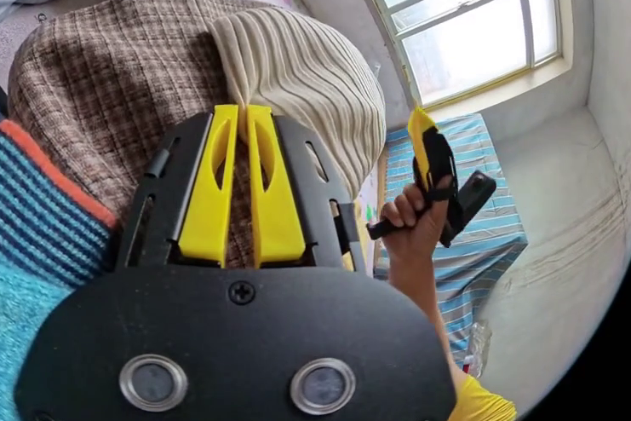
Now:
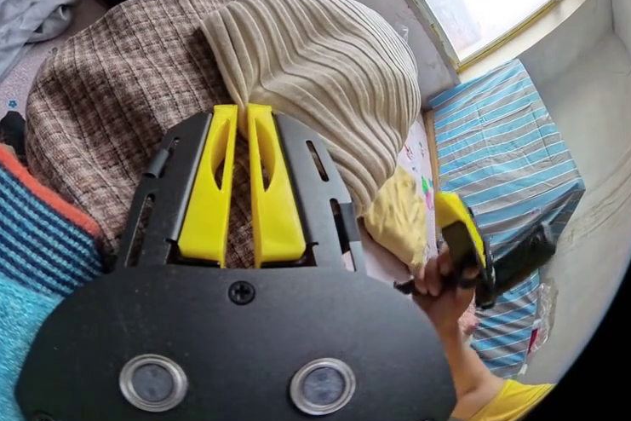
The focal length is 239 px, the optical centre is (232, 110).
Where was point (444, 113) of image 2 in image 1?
[399, 150]
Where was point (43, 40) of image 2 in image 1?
[31, 3]
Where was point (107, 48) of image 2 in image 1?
[113, 32]
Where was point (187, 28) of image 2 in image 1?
[192, 29]
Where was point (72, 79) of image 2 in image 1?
[74, 56]
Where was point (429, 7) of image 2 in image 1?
[405, 49]
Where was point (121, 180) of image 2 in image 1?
[115, 167]
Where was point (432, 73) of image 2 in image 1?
[394, 110]
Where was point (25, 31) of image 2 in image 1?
out of view
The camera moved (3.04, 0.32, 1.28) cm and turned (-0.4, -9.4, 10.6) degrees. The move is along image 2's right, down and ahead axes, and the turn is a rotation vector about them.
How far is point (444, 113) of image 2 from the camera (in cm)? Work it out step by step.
Same point in image 1: (399, 150)
Lens distortion: too large to triangulate
Depth by eye ≈ 178.0 cm
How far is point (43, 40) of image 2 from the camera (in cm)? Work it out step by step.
Same point in image 1: (31, 3)
Lens distortion: too large to triangulate
Depth by eye ≈ 43.7 cm
